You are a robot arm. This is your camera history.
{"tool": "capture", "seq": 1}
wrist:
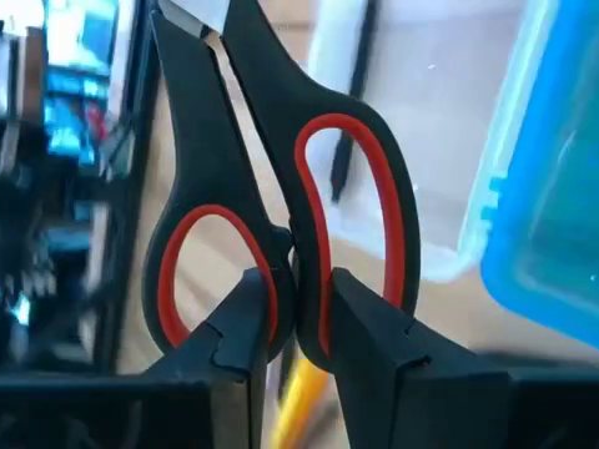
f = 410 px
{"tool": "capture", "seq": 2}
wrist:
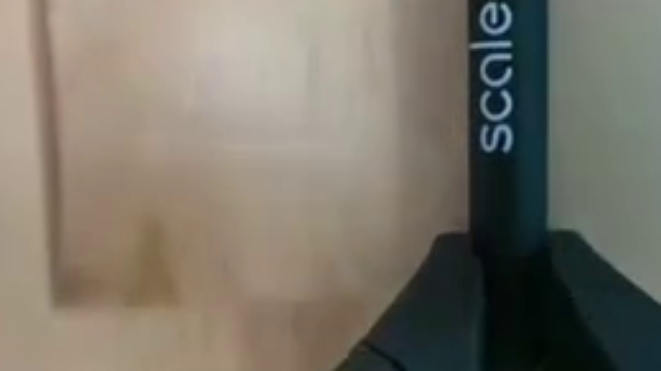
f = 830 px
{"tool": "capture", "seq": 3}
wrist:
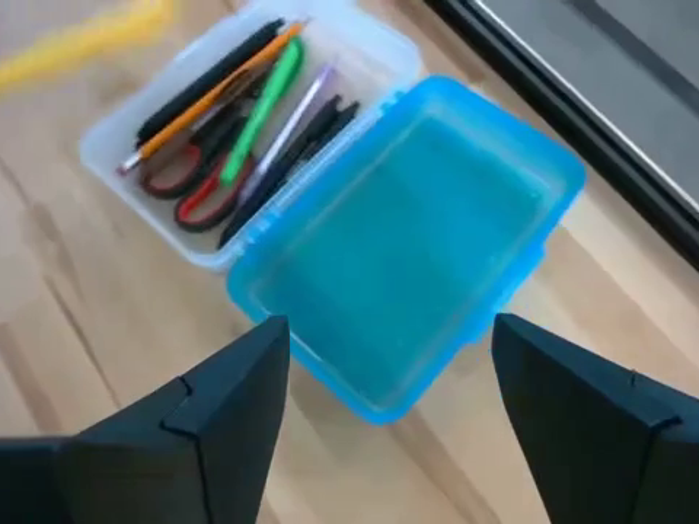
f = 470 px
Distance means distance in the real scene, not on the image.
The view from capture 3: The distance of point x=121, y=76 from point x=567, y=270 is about 36.6 cm.
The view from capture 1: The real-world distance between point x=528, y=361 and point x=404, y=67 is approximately 17.3 cm.
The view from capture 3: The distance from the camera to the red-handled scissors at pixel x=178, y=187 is 32.4 cm.
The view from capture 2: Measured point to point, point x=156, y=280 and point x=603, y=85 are 5.6 cm apart.
